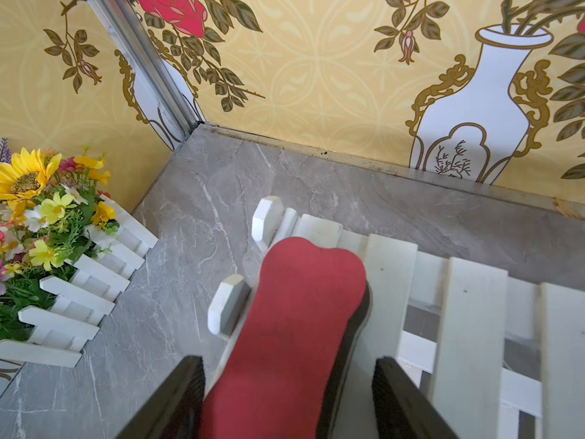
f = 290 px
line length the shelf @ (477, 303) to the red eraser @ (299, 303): 6.4 centimetres
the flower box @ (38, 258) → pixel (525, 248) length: 58.3 centimetres
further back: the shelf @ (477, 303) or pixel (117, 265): pixel (117, 265)
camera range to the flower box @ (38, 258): 31.2 centimetres
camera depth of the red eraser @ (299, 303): 10.0 centimetres
